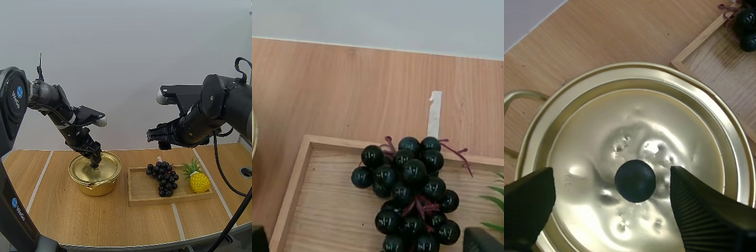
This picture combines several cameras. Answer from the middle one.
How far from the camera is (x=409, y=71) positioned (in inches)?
16.91

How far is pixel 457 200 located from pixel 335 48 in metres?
0.258

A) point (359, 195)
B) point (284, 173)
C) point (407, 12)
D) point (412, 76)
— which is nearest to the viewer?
point (359, 195)

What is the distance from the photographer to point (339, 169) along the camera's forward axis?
35.5 cm

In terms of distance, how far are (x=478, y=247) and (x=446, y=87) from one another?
33.0 cm

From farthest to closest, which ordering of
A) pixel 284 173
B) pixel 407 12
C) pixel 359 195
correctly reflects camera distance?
pixel 407 12
pixel 284 173
pixel 359 195

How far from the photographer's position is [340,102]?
0.411 metres

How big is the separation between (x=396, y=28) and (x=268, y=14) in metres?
0.154

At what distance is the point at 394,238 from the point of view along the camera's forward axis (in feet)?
0.909

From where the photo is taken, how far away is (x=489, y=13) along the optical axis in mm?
377

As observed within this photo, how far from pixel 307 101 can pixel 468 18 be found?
204mm

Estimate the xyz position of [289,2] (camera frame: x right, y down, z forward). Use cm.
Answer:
(-10.0, -14.1, 41.6)

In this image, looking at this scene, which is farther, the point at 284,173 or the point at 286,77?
the point at 286,77

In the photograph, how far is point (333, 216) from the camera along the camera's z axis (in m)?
0.329

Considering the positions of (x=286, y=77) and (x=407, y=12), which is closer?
(x=407, y=12)

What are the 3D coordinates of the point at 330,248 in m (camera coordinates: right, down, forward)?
(-0.043, 0.110, 0.313)

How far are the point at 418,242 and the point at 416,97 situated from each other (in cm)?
18.6

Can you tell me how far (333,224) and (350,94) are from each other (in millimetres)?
158

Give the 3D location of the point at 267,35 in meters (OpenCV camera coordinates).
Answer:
(-0.141, -0.116, 0.471)

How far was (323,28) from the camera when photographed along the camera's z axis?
1.450 feet

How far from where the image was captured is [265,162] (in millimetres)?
375

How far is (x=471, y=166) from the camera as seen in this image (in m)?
0.340

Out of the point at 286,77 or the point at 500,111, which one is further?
the point at 286,77
